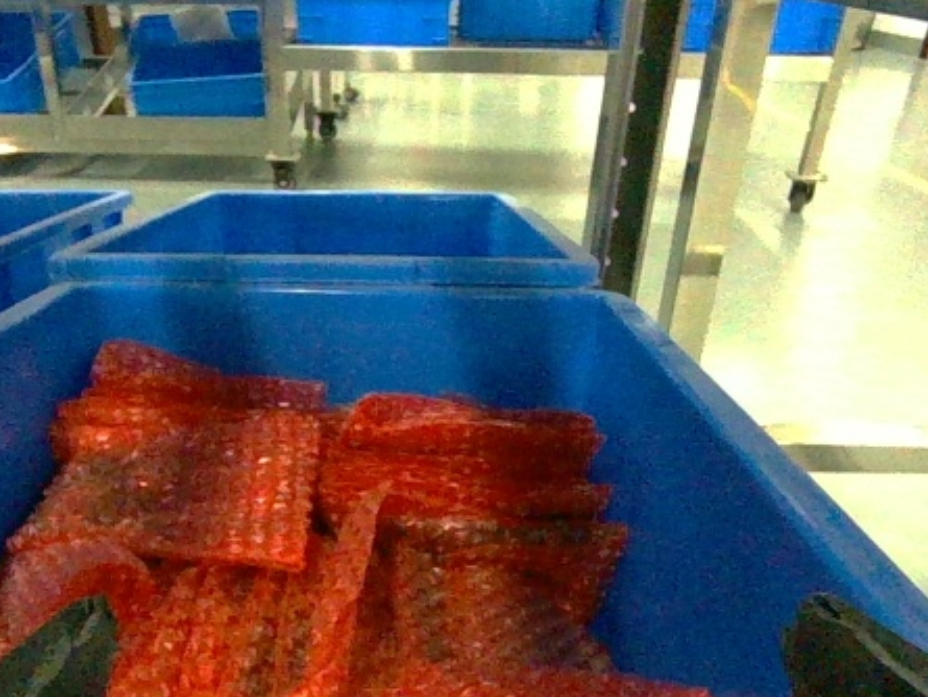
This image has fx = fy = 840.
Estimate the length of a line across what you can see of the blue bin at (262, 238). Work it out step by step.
True span ≈ 35.6 cm
Endpoints: (92, 238), (568, 238)
Span in pixels = 568 − 92 = 476 px
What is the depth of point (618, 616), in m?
0.405
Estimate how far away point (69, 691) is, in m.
0.085
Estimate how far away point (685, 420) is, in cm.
34.0
